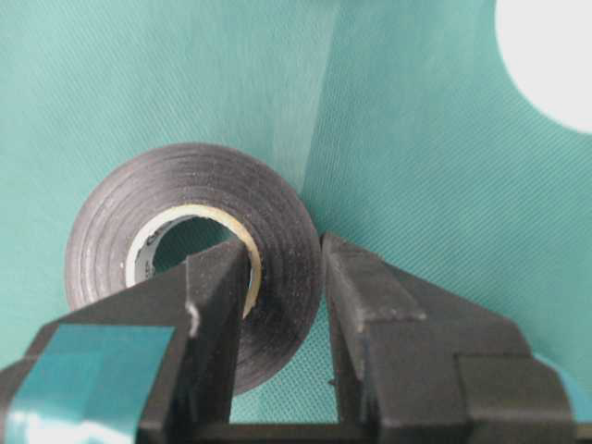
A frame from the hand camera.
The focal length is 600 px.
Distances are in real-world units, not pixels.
As the crow flies, pixel <448, 239> to pixel <282, 274> is 6.8 centimeters.
The scene depth at pixel <306, 101> is 20.3 centimeters.
Of pixel <282, 274> and pixel <162, 357>, the one nearer the lens is pixel <162, 357>.
